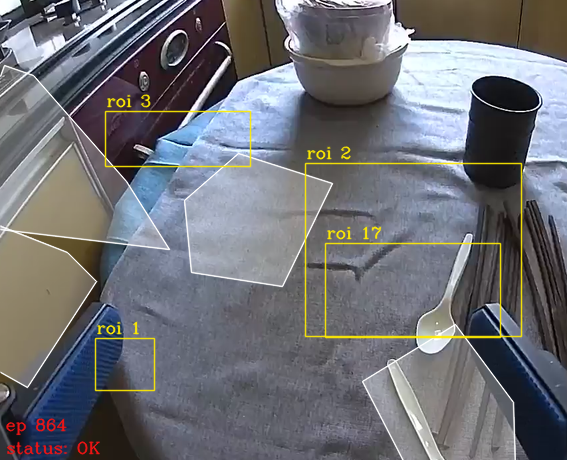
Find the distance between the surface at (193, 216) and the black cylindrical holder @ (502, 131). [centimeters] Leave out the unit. 34.1
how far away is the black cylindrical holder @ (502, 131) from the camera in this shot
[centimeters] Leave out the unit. 36.1
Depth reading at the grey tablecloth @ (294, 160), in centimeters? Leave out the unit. 49.4
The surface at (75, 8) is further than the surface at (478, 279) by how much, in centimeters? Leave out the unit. 20.5
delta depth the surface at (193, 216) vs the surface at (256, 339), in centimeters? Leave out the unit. 11.3
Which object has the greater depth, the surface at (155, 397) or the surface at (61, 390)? surface at (155, 397)
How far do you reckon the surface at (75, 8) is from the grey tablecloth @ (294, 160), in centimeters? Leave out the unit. 45.9
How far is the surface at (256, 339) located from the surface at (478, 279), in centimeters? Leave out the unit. 20.1
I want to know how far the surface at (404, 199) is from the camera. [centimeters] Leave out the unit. 42.1
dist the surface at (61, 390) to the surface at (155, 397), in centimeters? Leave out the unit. 25.6
